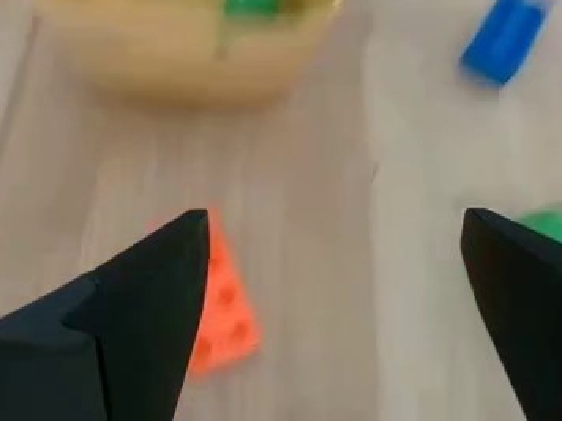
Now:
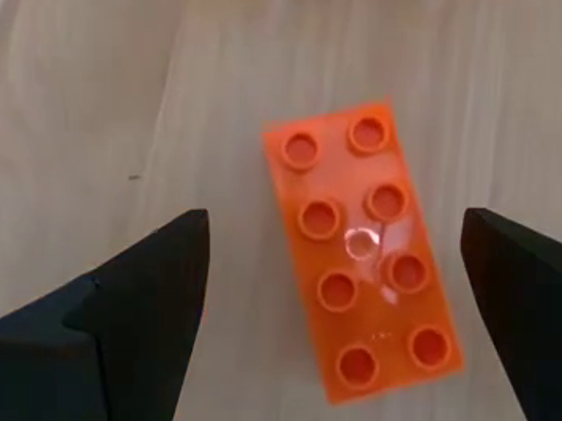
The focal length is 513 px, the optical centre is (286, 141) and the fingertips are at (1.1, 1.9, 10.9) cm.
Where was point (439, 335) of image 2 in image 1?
[244, 324]
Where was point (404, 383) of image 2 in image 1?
[227, 353]
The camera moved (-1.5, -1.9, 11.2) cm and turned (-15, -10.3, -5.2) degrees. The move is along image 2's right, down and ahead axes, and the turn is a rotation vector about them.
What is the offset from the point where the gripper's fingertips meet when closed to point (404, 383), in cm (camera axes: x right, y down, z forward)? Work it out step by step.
In image 1: (227, 353)
Lens distortion: small
Without the rotation = (227, 353) rotated by (15, 10.3, 5.2) degrees = (309, 206)
Shift in y = 206 - 383 = -177 px
Pixels from centre = 206 - 141 = 65 px
Depth = (focal length * move down - pixels from centre * move ahead) / shift = (513 * (-1.9) - 65 * 11.2) / (-177) = (-974.7 - 728) / (-177) = -1702.7 / (-177) = 9.6 cm
Right of the camera = (x - centre x) * depth / focal length = (404 - 286) * 9.6 / 513 = 2.2 cm
Down from the camera = (y - centre y) * depth / focal length = (383 - 141) * 9.6 / 513 = 4.5 cm
Offset = (right, down, depth) - fingertips = (2.2, 4.5, 9.6) - (1.1, 1.9, 10.9) = (1.1, 2.6, -1.3) cm
Between the fingers? no
